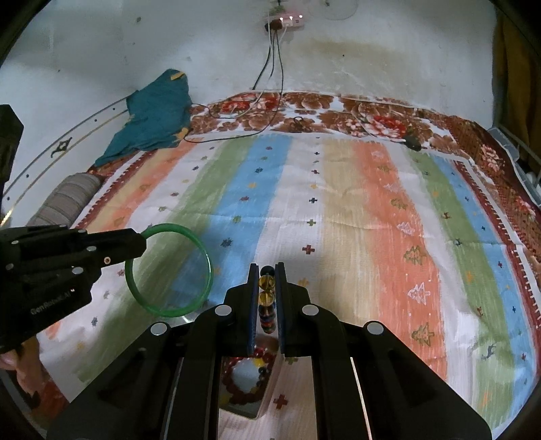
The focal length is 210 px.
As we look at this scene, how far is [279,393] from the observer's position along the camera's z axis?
0.585 feet

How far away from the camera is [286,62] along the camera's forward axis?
0.734 metres

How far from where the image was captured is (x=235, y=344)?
0.212 ft

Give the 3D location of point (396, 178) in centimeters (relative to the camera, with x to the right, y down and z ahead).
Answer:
(31.7, -10.6, 44.8)

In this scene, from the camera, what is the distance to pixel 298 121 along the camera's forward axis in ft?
2.378

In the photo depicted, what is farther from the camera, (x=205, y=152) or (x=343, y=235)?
(x=205, y=152)

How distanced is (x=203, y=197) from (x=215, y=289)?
237mm

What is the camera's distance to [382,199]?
0.397 meters

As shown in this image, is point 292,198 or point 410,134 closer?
point 292,198

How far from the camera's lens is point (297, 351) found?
0.216 ft

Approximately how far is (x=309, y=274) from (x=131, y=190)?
556 mm

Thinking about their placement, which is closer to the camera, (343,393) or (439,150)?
(343,393)

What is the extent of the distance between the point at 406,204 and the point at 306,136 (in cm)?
40.4

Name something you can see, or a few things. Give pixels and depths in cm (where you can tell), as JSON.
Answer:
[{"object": "sheet", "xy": [372, 210], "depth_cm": 37.7}, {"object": "bangle", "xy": [168, 270]}]

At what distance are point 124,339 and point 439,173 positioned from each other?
2.746 feet

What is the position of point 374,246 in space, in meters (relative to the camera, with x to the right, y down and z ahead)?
(0.174, 0.043, 0.315)

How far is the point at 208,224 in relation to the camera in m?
0.398

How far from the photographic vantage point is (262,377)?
0.643 feet
